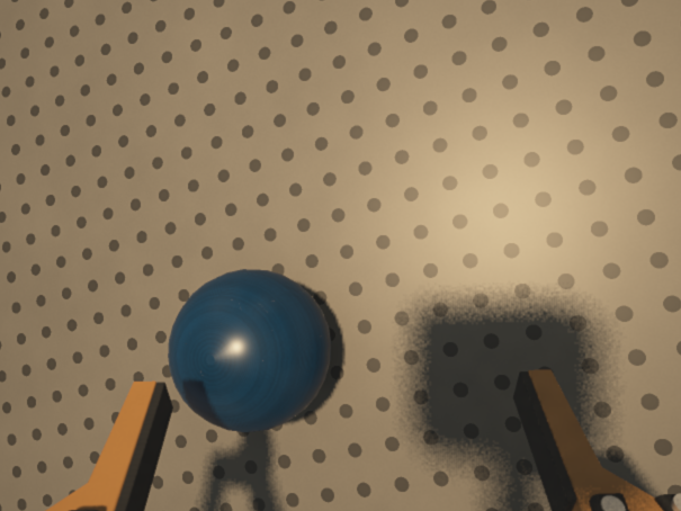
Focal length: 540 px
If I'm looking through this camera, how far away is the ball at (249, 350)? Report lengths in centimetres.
16.6cm
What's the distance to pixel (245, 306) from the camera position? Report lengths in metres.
0.171m
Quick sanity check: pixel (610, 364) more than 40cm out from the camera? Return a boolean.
False
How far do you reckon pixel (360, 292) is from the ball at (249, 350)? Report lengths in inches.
2.4in
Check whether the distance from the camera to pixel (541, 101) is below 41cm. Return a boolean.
True
